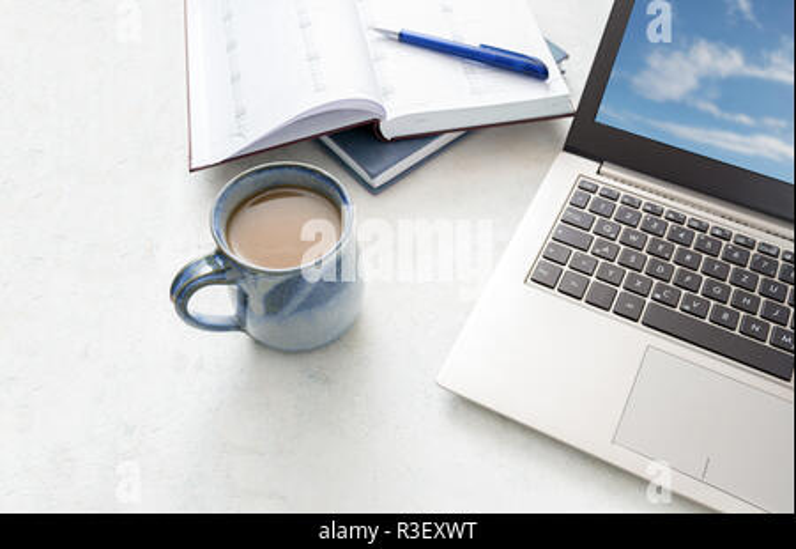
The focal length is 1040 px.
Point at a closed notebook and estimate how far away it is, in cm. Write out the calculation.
Pixel: (397, 153)
Opposite edges: (349, 169), (568, 57)
Span in pixels = √((568 - 349)² + (169 - 57)²) = 246 px
Real span ≈ 18.4 cm
Depth = focal length × real span / span in pixels = 1040 × 18.4 / 246 = 77.8 cm
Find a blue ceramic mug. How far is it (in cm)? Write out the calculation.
Pixel: (273, 291)
Opposite edges: (271, 346), (287, 163)
Span in pixels = √((287 - 271)² + (346 - 163)²) = 184 px
Real span ≈ 11.5 cm
Depth = focal length × real span / span in pixels = 1040 × 11.5 / 184 = 65.0 cm
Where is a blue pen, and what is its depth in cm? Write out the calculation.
Pixel: (473, 52)
Opposite edges: (374, 29), (549, 71)
Span in pixels = √((549 - 374)² + (71 - 29)²) = 180 px
Real span ≈ 13.9 cm
Depth = focal length × real span / span in pixels = 1040 × 13.9 / 180 = 80.3 cm
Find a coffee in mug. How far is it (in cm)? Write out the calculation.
Pixel: (285, 229)
Opposite edges: (227, 236), (342, 220)
Span in pixels = √((342 - 227)² + (236 - 220)²) = 116 px
Real span ≈ 7.4 cm
Depth = focal length × real span / span in pixels = 1040 × 7.4 / 116 = 66.3 cm
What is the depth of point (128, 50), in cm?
87.6
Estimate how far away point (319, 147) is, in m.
0.803
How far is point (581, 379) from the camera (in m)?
0.684
